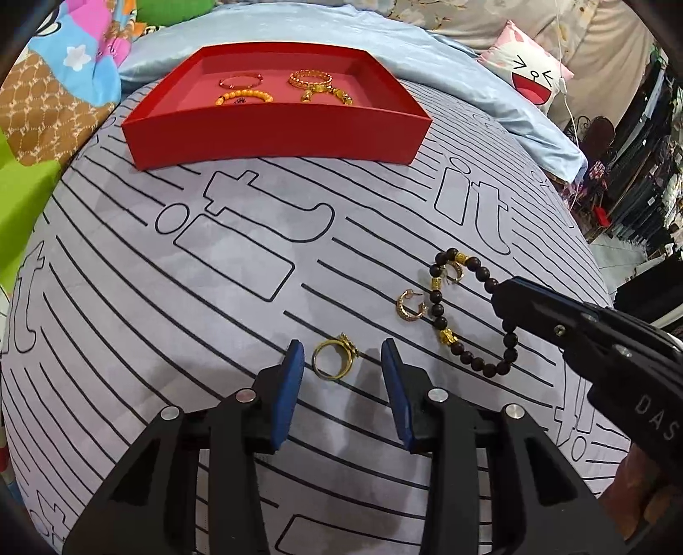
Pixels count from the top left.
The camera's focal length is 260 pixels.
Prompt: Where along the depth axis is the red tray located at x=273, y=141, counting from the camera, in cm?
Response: 17.2

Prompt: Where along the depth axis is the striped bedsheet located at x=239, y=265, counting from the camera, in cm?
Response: 14.1

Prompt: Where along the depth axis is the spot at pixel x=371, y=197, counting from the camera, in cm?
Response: 18.6

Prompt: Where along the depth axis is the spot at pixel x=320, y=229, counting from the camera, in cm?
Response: 16.3

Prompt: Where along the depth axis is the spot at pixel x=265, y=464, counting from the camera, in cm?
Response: 9.7

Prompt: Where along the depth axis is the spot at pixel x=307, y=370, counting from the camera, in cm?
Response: 12.4

